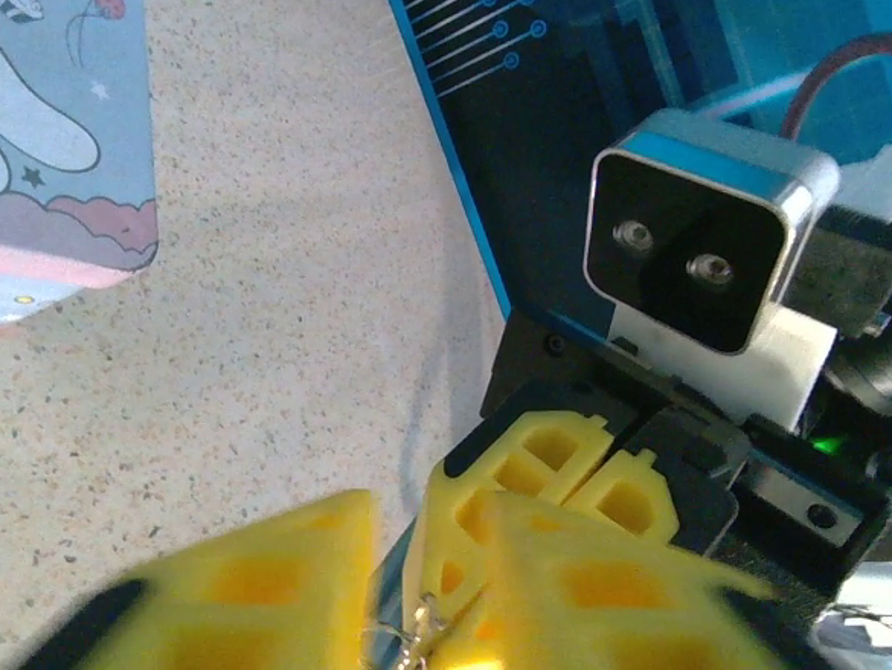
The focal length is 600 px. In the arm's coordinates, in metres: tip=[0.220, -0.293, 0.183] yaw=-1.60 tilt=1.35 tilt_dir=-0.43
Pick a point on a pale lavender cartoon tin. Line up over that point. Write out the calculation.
Pale lavender cartoon tin: at (26, 107)
Where the gripper would land: left of the image
Error right in the image ~ -0.056 m (measured parallel to the ground, though from here the point appears right of the landing spot)
Error up in the image ~ 0.108 m
Image right, in the arm's axes = (cos(yaw), sin(yaw)) = (cos(-1.60), sin(-1.60)) = (-0.029, -1.000)
Image up, in the arm's axes = (-sin(yaw), cos(yaw)) = (1.000, -0.029)
Move = error right * image right + error up * image up = -0.056 * (-0.029, -1.000) + 0.108 * (1.000, -0.029) = (0.110, 0.053) m
Target = tip + move = (0.220, -0.293) + (0.110, 0.053) = (0.330, -0.240) m
Distance to move = sqrt(0.110**2 + 0.053**2) = 0.122 m
Already lined up (within 0.02 m)? 0.122 >= 0.02, so no
